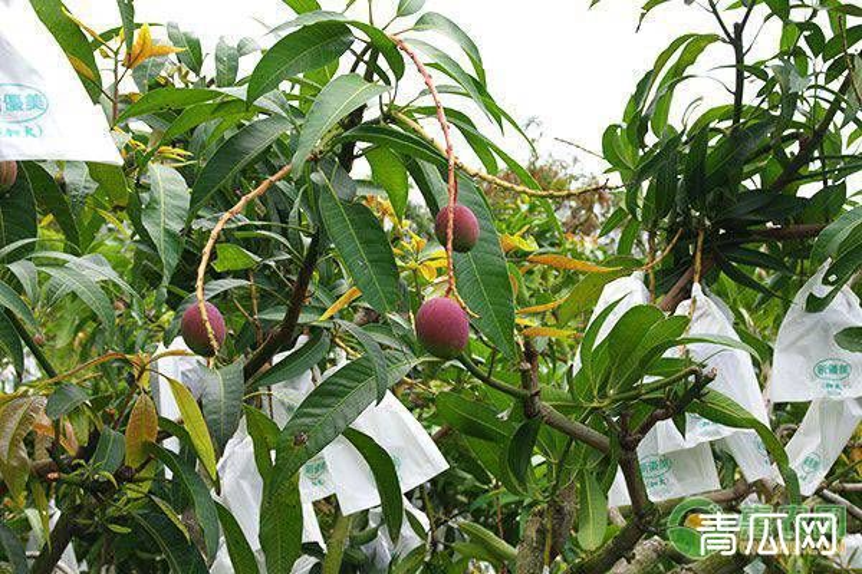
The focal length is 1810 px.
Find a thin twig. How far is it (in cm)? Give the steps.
Location: (447, 157)
Endpoints: (401, 39), (461, 303)
Span in the image = √((461 - 401)² + (303 - 39)²) = 271 px
Actual span ≈ 32.6 cm
Depth = focal length · actual span / span in the image = 1810 · 32.6 / 271 = 217.7 cm
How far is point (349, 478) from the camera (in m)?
3.054
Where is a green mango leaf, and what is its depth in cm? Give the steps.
Location: (361, 247)
Endpoints: (319, 171), (394, 307)
Span in the image = √((394 - 319)² + (307 - 171)²) = 155 px
Actual span ≈ 21.1 cm
Depth = focal length · actual span / span in the image = 1810 · 21.1 / 155 = 246.4 cm
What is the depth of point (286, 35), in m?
2.451
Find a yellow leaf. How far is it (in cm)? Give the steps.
Location: (569, 264)
Endpoints: (527, 257), (615, 270)
Span in the image = √((615 - 527)² + (270 - 257)²) = 89 px
Actual span ≈ 13.4 cm
Depth = focal length · actual span / span in the image = 1810 · 13.4 / 89 = 272.5 cm
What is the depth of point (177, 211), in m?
2.684
